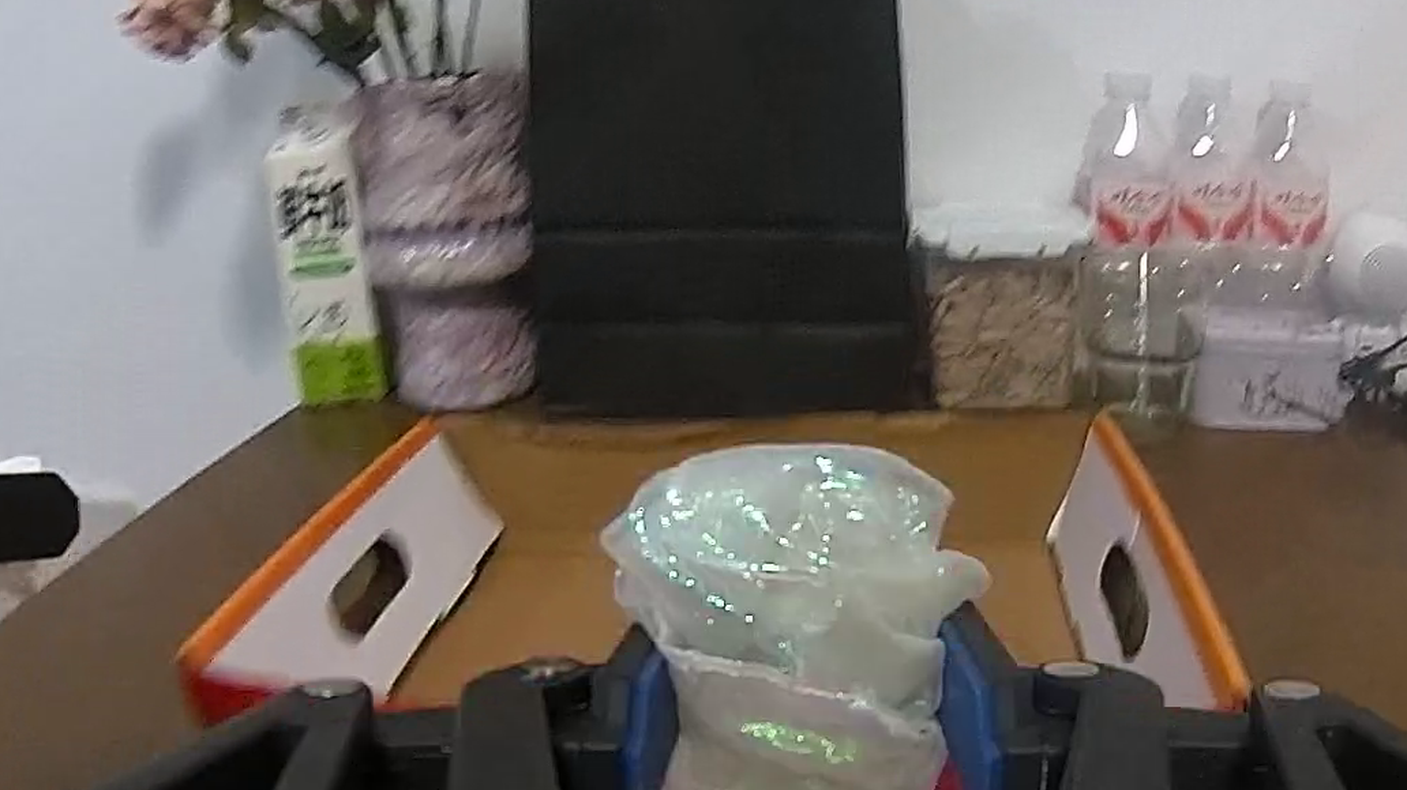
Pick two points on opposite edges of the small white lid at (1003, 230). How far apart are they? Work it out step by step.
Real size ≈ 11.4 cm
Opposite edges: (915, 230), (1090, 230)
Size in the image = 1090 - 915 = 175 px
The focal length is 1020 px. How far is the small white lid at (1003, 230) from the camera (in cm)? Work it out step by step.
Distance = focal length * real size / size in the image = 1020 * 11.4 / 175 = 66.4 cm
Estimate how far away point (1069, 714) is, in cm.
9.9
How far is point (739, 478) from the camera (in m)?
0.148
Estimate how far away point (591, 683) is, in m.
0.103
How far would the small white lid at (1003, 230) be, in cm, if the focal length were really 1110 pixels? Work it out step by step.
Distance = focal length * real size / size in the image = 1110 * 11.4 / 175 = 72.3 cm
